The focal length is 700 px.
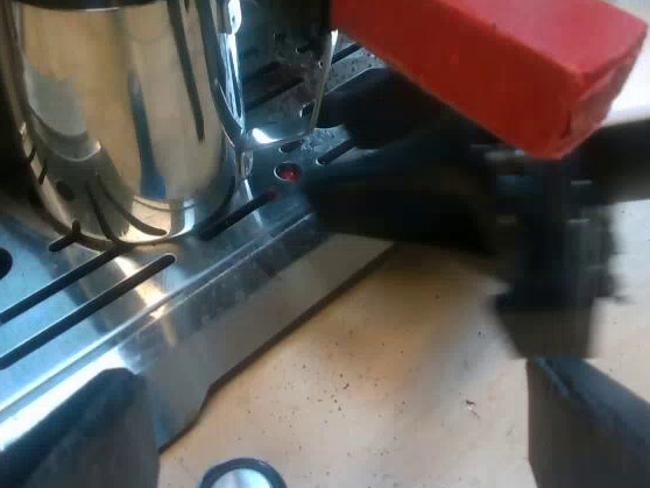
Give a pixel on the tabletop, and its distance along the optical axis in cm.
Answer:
(402, 338), 29.9 cm

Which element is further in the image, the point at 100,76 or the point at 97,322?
the point at 97,322

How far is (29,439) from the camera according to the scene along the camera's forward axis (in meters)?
0.091

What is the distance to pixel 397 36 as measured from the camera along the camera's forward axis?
11.3 centimetres

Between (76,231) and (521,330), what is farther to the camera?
(76,231)

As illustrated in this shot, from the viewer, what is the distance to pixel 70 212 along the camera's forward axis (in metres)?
0.245

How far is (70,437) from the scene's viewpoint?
0.091 meters

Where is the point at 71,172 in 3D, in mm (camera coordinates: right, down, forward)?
(-82, -23, 230)

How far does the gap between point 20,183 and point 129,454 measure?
0.621 ft

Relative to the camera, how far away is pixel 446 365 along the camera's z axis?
0.291 meters

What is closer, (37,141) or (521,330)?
(521,330)

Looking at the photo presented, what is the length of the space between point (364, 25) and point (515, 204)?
0.286 ft

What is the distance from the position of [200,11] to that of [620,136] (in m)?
0.118

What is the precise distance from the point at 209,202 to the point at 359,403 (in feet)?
0.321

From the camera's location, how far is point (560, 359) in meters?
0.112

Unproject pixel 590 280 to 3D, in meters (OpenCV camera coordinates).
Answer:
(0.066, 0.009, 0.177)

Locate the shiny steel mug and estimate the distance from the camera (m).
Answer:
[112, 104], 0.208 m

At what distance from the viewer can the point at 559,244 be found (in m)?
0.177

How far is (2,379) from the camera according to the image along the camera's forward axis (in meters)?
0.209
